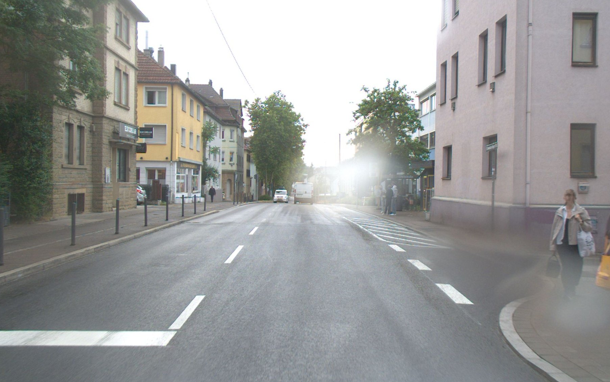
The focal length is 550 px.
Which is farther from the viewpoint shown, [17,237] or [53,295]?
[17,237]

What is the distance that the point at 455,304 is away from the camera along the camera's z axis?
7490 millimetres

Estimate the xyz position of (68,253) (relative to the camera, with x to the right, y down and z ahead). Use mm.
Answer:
(-4853, 1209, 11285)

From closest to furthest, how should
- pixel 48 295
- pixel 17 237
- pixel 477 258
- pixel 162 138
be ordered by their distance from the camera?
pixel 48 295, pixel 477 258, pixel 17 237, pixel 162 138

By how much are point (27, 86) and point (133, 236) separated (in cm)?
1081

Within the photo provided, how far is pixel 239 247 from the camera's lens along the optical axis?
13.0m

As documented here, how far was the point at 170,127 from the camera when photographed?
140 ft

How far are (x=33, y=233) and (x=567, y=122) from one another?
16.4 m

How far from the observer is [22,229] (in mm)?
17690

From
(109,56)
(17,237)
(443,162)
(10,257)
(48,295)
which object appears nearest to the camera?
(48,295)

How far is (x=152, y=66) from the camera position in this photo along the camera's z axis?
144 ft

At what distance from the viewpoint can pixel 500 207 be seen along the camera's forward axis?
17124mm

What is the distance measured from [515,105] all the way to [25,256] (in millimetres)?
13434

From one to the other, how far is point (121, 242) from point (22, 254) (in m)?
3.15

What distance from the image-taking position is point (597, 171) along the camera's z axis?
16.3m

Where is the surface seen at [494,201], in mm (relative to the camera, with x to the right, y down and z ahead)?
(6016, 322, 17206)

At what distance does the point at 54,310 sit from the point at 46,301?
74cm

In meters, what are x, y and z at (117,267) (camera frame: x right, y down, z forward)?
(-3.39, 1.32, 9.94)

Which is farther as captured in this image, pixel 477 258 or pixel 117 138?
pixel 117 138

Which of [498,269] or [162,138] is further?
[162,138]

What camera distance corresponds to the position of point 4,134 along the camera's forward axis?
19499 millimetres

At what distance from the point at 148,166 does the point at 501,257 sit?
34324 mm

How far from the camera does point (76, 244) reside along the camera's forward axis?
12546mm
